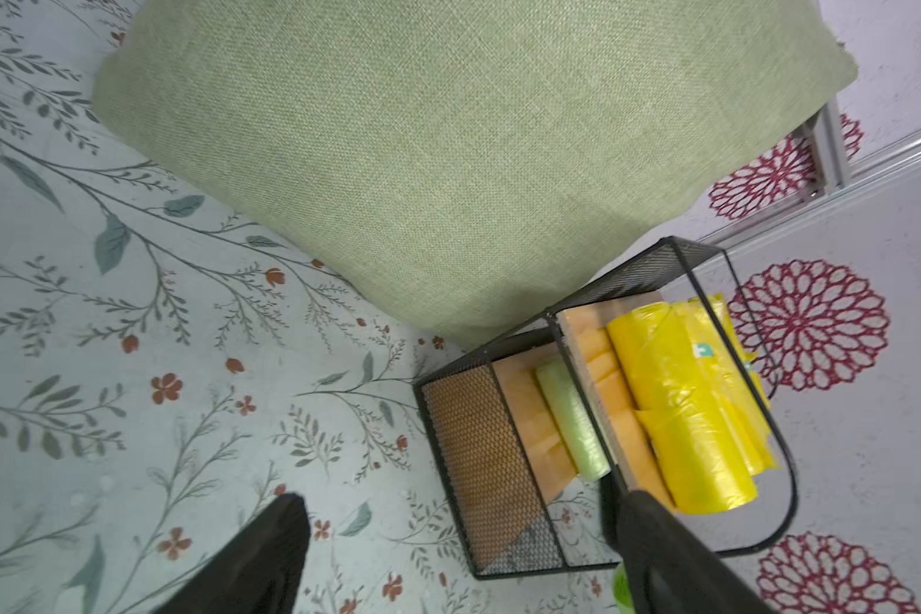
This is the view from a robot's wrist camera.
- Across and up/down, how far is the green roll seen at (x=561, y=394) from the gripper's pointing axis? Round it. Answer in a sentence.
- In the tool frame, pointing the fingers straight at the green roll seen at (x=561, y=394) calls for a shift of 10 cm to the right and 22 cm down.
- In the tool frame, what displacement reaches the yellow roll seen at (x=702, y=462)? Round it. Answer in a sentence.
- The TCP reaches the yellow roll seen at (x=702, y=462) after a tool-frame translation of 15 cm to the right, 12 cm down and 12 cm forward.
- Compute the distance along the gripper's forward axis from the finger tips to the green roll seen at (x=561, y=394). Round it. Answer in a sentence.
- Projected onto the approach axis, the distance from the fingertips to the green roll seen at (x=561, y=394) comes to 30 cm.
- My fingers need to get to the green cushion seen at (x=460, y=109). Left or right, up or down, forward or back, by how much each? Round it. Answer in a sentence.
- For the jaws to reach the green cushion seen at (x=460, y=109), they need to travel 1 cm to the left, 7 cm up and 17 cm forward.
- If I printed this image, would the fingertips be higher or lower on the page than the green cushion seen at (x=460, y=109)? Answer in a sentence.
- In the image, the fingertips appear lower than the green cushion seen at (x=460, y=109).
